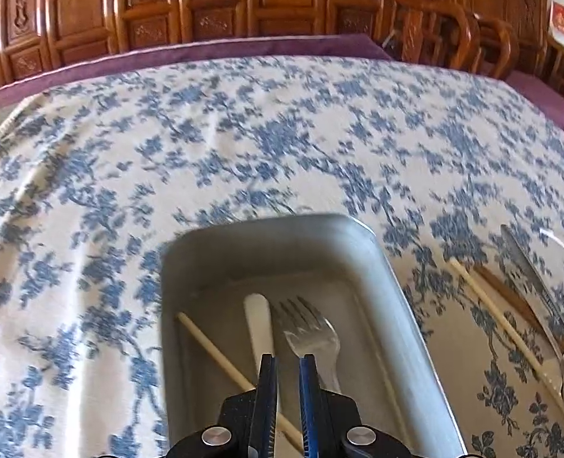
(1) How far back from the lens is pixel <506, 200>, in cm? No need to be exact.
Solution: That's 33cm.
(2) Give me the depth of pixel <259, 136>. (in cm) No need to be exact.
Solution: Close to 38cm.
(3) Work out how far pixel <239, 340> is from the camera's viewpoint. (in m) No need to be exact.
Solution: Somewhere near 0.21m.
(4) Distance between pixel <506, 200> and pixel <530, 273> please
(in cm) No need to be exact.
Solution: Somewhere around 10cm.
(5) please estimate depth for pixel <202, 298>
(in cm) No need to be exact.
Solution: Roughly 22cm.
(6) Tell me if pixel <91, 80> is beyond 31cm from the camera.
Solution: Yes.
